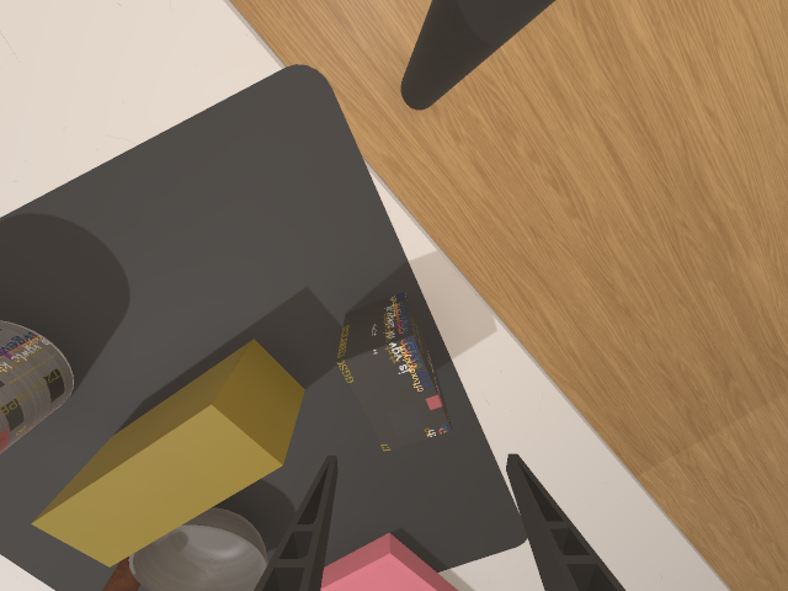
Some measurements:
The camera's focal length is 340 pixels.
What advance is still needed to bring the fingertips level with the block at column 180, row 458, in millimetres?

49

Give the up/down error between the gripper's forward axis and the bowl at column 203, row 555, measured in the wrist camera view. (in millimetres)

down: 236

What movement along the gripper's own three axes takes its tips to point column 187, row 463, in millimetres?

left: 123, down: 55 and forward: 49

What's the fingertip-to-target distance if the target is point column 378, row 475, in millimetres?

196

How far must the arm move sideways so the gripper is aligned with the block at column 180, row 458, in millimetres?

left: 126

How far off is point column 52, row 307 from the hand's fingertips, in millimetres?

254

